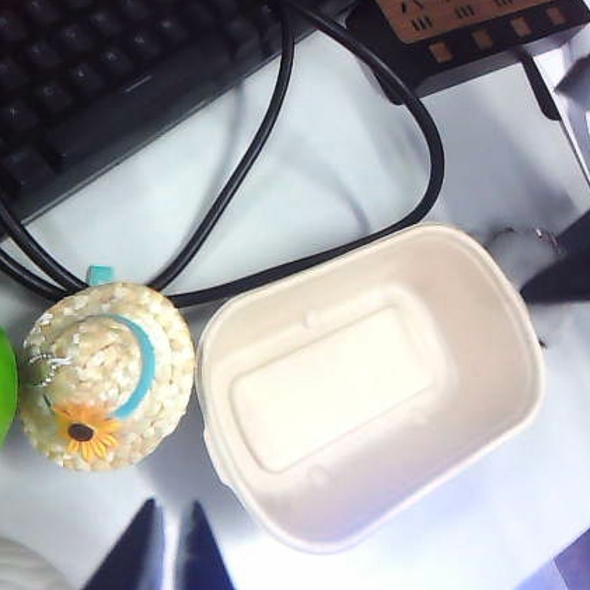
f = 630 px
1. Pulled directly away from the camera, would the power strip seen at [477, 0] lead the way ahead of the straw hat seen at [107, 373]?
yes
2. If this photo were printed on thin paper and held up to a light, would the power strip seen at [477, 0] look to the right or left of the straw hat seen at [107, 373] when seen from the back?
left
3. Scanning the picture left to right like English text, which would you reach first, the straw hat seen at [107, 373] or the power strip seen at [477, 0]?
the straw hat
